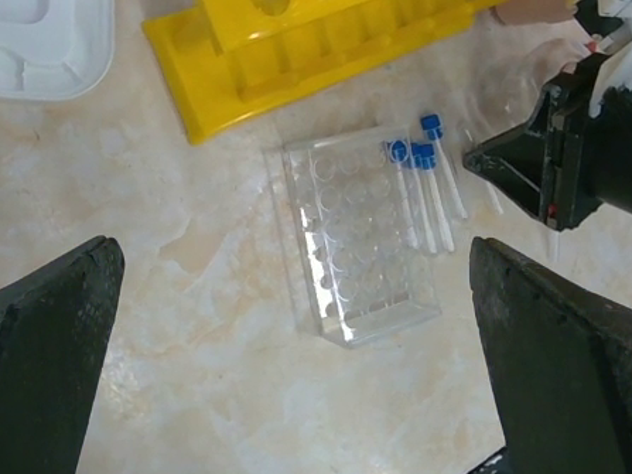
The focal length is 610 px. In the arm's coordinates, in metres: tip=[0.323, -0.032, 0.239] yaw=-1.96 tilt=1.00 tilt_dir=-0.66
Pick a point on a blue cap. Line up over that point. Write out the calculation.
Blue cap: pixel (430, 122)
Spot straight below the gripper: (145, 236)
Error right in the image ≈ 0.202 m
Error up in the image ≈ 0.080 m
Image right, in the arm's axes = (cos(yaw), sin(yaw)) = (cos(-1.96), sin(-1.96)) = (-0.379, -0.925)
Image up, in the arm's axes = (-sin(yaw), cos(yaw)) = (0.925, -0.379)
Move = error right × image right + error up × image up = 0.202 × (-0.379, -0.925) + 0.080 × (0.925, -0.379) = (-0.003, -0.217) m
Goal = tip + move = (0.323, -0.032) + (-0.003, -0.217) = (0.320, -0.249) m
Distance to move = √((-0.003)² + (-0.217)²) = 0.217 m
Lined up to begin with (within 0.02 m)? 0.217 ≥ 0.02, so no
